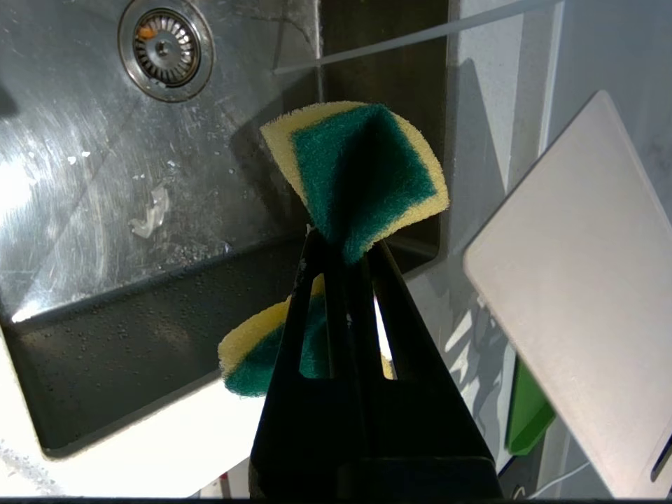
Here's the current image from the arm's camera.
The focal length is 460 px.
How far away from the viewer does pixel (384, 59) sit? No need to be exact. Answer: 61 cm
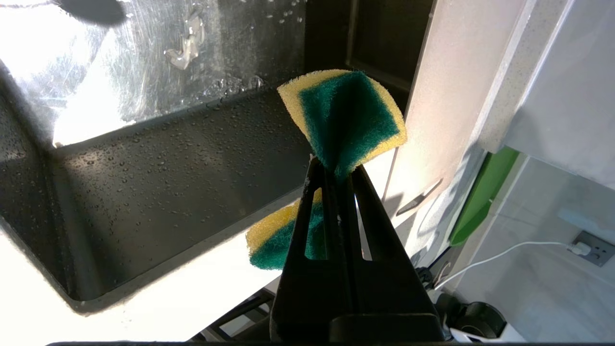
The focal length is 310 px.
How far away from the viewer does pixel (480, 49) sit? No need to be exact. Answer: 43 cm
